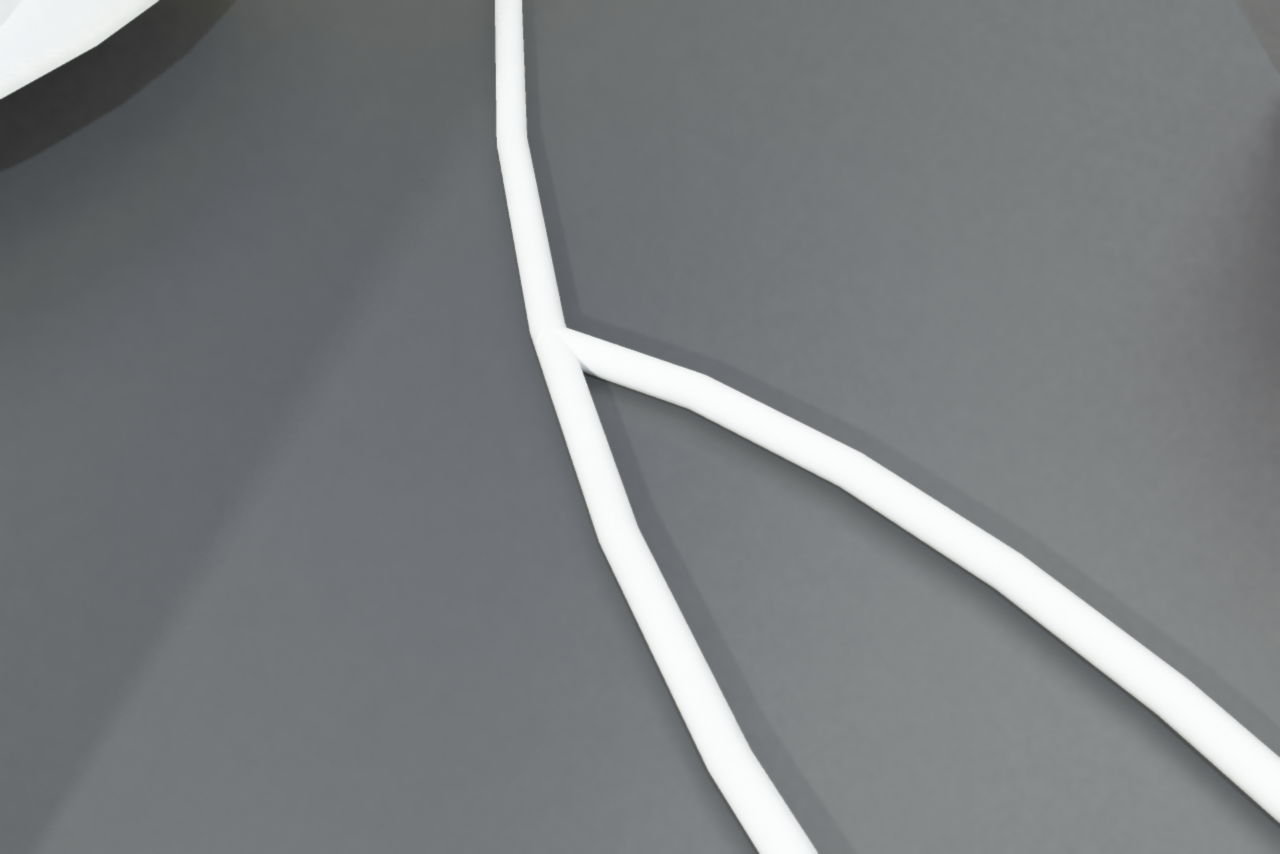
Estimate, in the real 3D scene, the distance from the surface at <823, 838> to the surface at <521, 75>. About 0.162 metres, straight-line.
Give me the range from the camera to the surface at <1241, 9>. The surface at <1241, 9> sits about 0.313 metres away.
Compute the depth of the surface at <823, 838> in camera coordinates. It's roughly 0.182 metres from the lens.
